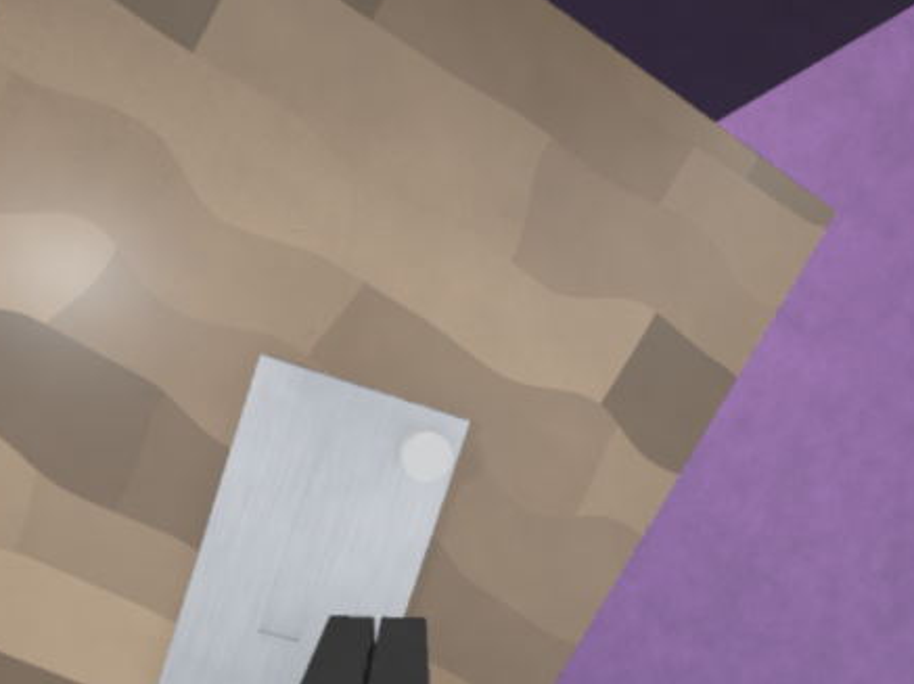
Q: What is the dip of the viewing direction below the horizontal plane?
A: about 81 deg
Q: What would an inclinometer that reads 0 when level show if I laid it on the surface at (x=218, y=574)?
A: about 0 deg
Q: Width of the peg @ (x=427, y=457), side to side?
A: about 0.03 m
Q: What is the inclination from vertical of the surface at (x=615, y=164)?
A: about 90 deg
